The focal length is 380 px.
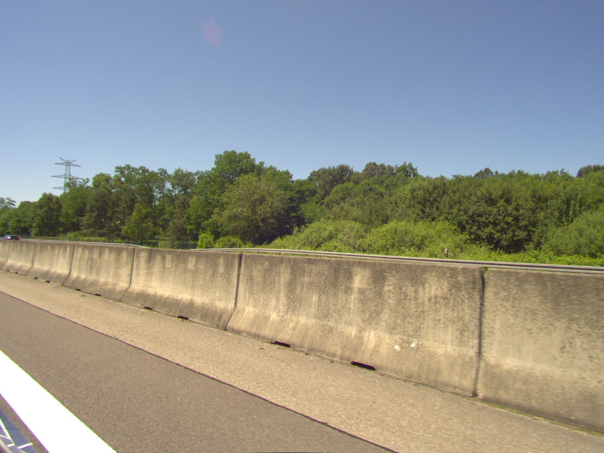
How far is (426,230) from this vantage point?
33.0 m

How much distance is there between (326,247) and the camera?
30.3 metres

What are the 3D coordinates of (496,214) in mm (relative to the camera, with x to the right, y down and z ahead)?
(18600, -1143, 36424)

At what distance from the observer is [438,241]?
35.8 m

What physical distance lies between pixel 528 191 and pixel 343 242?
732 inches

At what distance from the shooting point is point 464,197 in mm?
40077

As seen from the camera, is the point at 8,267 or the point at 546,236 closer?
the point at 8,267

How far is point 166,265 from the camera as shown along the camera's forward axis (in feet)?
23.4

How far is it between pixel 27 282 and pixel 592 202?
40.2 meters

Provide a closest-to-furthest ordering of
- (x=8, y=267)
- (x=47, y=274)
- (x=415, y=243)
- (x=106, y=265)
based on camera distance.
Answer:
(x=106, y=265) < (x=47, y=274) < (x=8, y=267) < (x=415, y=243)

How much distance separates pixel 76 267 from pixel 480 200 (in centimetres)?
3749

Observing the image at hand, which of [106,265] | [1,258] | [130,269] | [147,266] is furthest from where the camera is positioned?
[1,258]

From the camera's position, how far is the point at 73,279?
9817 millimetres

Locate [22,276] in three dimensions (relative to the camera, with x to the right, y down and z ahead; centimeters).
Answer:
(-929, 163, 1233)

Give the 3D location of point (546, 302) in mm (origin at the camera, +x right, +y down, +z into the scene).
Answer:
(2068, 623, 3241)

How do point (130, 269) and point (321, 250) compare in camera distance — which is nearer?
point (130, 269)

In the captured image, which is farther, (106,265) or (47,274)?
(47,274)

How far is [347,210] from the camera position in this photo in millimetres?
53550

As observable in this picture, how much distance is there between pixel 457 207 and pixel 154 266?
36.5m

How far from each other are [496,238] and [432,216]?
9650 millimetres

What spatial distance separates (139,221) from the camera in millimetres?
62250

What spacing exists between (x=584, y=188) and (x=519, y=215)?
5.41 m

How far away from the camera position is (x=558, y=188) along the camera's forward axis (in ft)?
114
